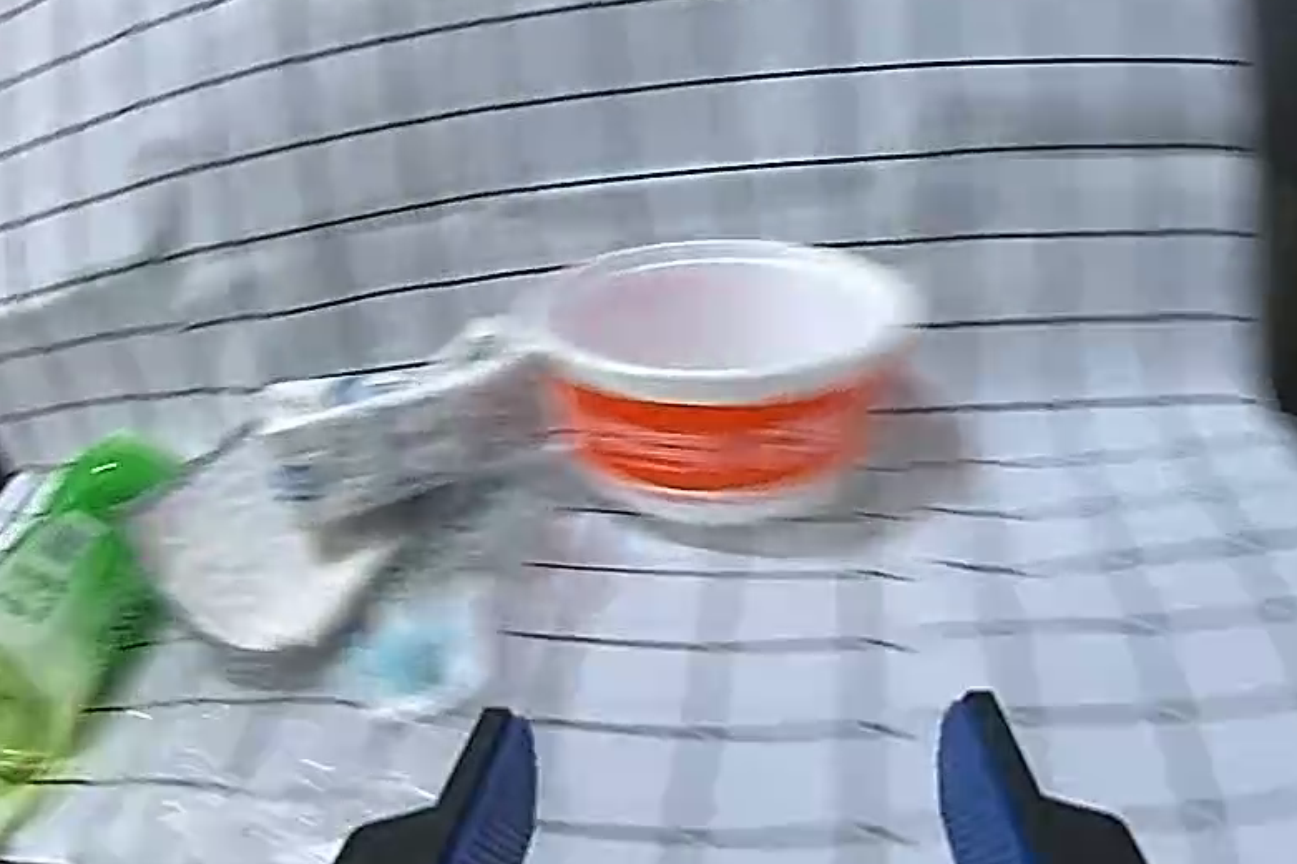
With the camera turned upside down around its lens axis, which side of the small blue-printed packet at <412, 653> would the orange-banded cup be on, right or left?
Answer: left
Suppose the orange-banded cup stays put and the small blue-printed packet at <412, 653> gets nudged away from it. Seen from the camera, does the small blue-printed packet at <412, 653> slide left or right?
Answer: left
Using only one horizontal arrow key, which one, left or right, walks a crosshair from the green bottle at <47, 603> onto the white wrapper?
Answer: right
After swapping the positions of the white wrapper and the green bottle at <47, 603> in an editor, which side of the white wrapper is the green bottle at <47, 603> on, left or right?
Answer: right
